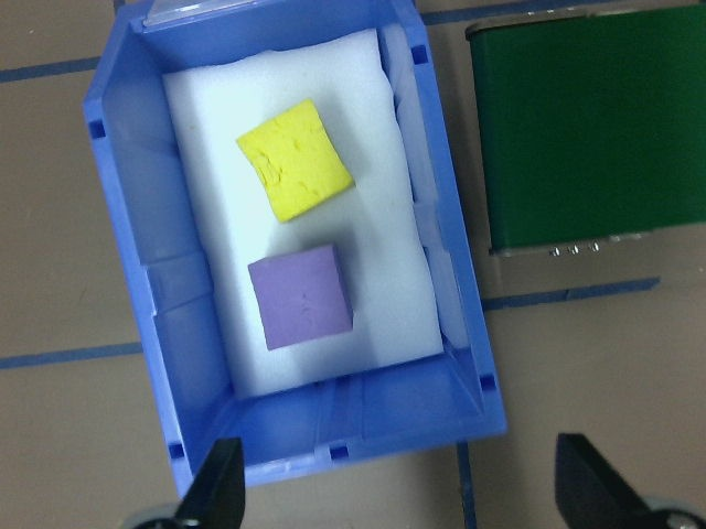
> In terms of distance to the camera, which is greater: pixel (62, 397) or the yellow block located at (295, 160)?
Pixel (62, 397)
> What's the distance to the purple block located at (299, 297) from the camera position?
13.4 inches
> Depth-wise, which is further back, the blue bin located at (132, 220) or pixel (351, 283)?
Pixel (351, 283)
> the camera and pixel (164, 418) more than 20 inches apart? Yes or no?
No
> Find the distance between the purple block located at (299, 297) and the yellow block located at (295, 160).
3.6 inches
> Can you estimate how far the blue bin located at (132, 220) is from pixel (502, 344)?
12.0 inches
